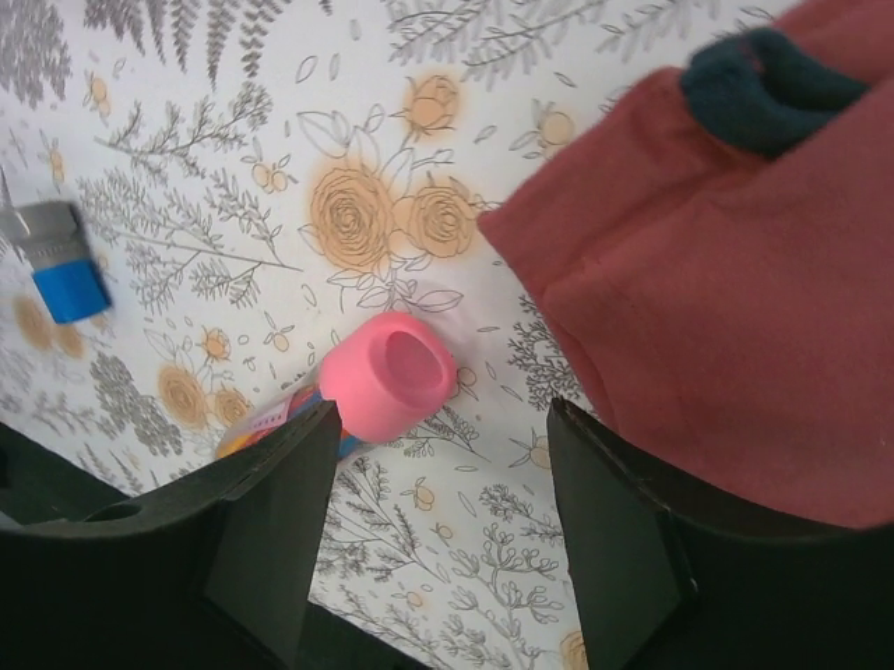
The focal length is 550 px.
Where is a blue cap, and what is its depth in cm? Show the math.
Pixel: (70, 286)
Opposite edges: (60, 265), (83, 318)
Size in pixels = sqrt((83 - 60)**2 + (318 - 265)**2) = 58 px
True size ~ 3.0 cm
Depth = focal length * true size / size in pixels = 550 * 3.0 / 58 = 28.4 cm
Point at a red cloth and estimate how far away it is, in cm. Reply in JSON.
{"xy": [708, 279], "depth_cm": 14.8}
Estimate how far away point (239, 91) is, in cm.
22.3
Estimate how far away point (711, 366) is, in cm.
15.5
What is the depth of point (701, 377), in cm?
15.7
